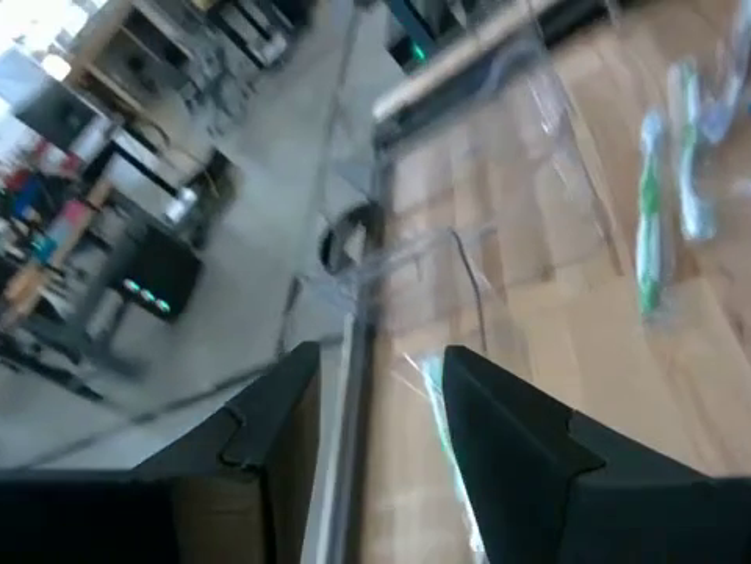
To be in line with the toothbrush at 651,130, the fingertips should slide 23 centimeters right.
Seen from the camera, the toothbrush at 651,130 lies at a depth of 40 centimeters.
